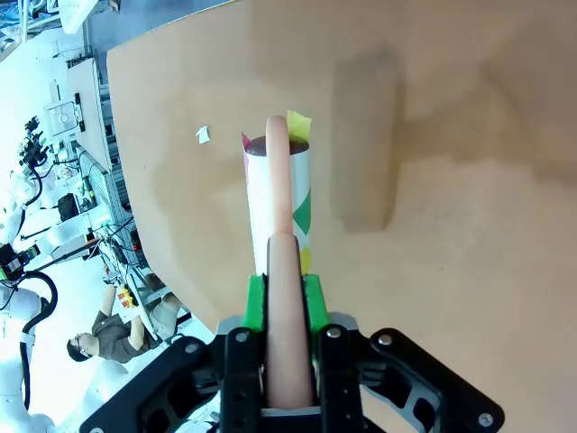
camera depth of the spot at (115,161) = 1535 millimeters
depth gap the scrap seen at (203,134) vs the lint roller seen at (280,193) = 219 millimeters
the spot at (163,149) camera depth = 524 millimeters
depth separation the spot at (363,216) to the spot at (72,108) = 1472 millimeters
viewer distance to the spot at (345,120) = 243 millimeters
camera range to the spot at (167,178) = 554 millimeters
